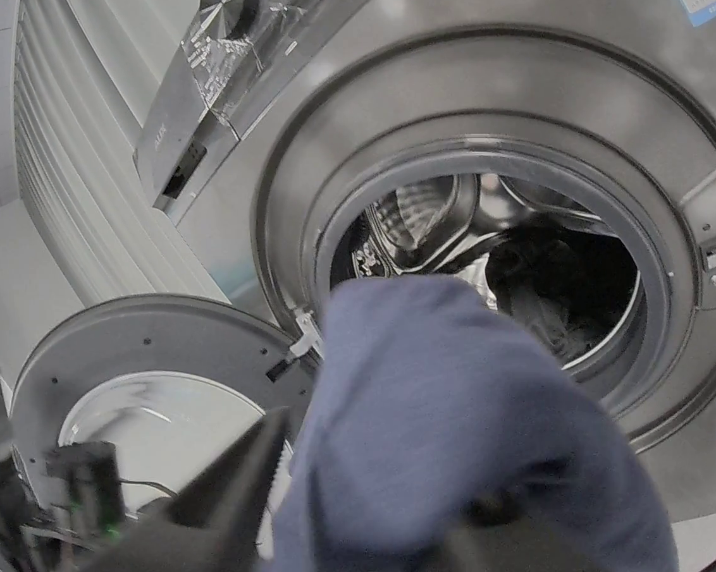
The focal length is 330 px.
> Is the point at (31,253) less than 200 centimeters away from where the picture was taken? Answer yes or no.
No.
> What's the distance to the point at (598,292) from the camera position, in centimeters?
The point at (598,292) sits about 42.8 centimeters away.
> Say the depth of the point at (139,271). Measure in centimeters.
About 172.2 centimeters from the camera.
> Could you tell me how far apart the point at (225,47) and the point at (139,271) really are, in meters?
Roughly 1.938 meters.
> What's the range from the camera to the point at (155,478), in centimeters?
The camera is 30.8 centimeters from the point at (155,478).
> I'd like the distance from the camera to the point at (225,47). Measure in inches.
The depth is 8.0 inches.
